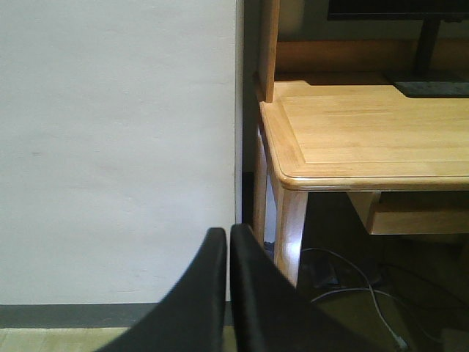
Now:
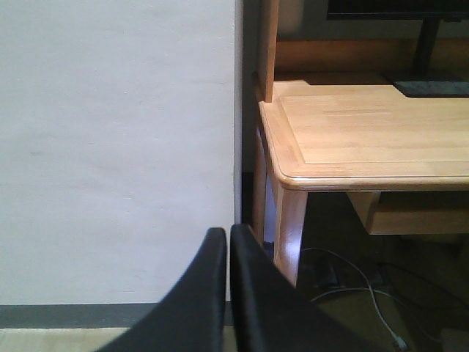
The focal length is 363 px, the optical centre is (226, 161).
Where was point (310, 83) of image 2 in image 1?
[310, 84]
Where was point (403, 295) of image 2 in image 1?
[403, 296]
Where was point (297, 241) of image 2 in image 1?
[297, 241]
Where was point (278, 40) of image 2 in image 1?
[279, 41]
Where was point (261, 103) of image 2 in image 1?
[261, 103]
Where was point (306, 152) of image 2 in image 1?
[307, 153]
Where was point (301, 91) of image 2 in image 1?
[302, 91]
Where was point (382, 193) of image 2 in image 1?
[382, 193]
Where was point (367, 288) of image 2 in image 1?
[367, 288]
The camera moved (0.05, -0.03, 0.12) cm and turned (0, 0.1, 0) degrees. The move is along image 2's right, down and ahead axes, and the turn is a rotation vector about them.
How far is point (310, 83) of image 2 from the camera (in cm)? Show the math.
Match in image 1: (310, 84)
Lens distortion: small
Without the rotation = (310, 84) rotated by (0, -0.1, 0) degrees = (309, 84)
Disparity in x = 309 - 310 = -1 px, too small to triangulate
Depth: about 86.7 cm
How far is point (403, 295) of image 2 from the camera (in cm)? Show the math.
Match in image 1: (403, 296)
Lens distortion: small
Without the rotation = (403, 296) rotated by (0, -0.1, 0) degrees = (402, 296)
Disparity in x = 402 - 403 = -1 px, too small to triangulate
Depth: about 123.1 cm
